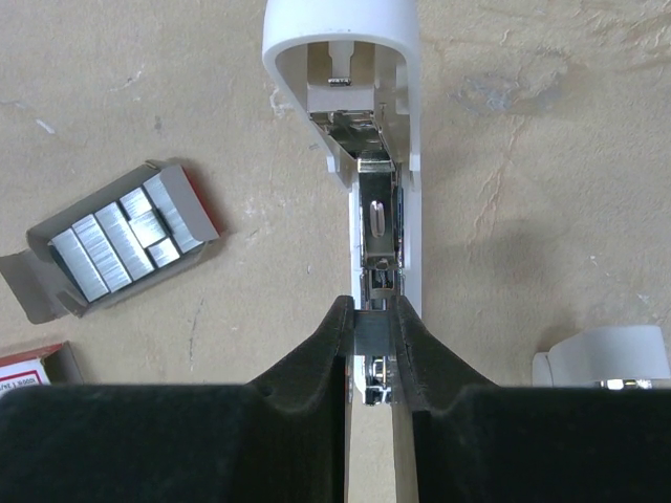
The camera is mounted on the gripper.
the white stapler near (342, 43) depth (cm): 8
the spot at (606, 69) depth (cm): 17
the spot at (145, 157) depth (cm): 21
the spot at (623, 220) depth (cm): 18
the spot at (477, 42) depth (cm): 18
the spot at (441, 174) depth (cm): 19
